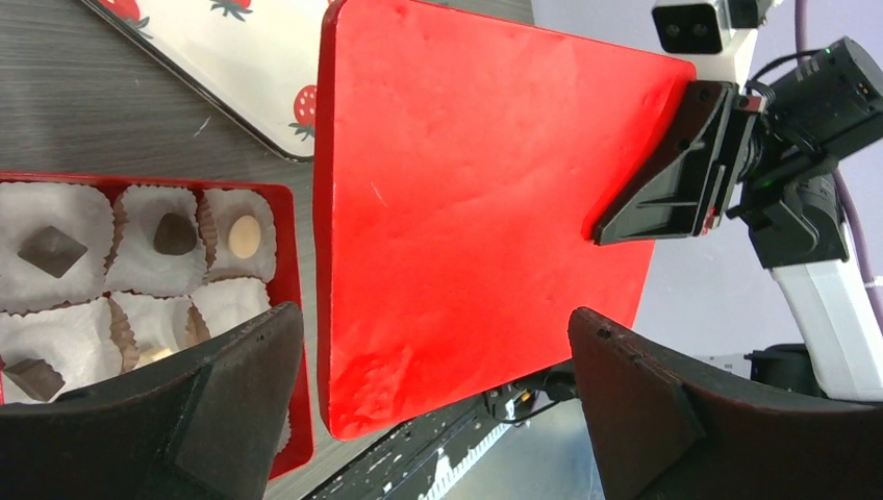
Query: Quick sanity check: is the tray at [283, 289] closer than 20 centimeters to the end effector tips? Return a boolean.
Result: False
